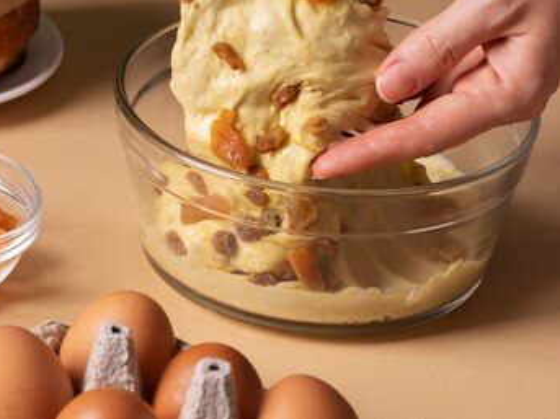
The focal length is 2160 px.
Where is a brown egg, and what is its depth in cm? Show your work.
Pixel: (141, 333)
Endpoints: (64, 338), (172, 331)
Apparent span = √((172 − 64)² + (338 − 331)²) = 108 px
Actual span ≈ 4.4 cm
Distance from the camera = focal length × actual span ÷ apparent span = 2160 × 4.4 ÷ 108 = 88.0 cm
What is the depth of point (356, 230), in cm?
95.9
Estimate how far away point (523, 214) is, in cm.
107.7
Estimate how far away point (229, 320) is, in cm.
98.8
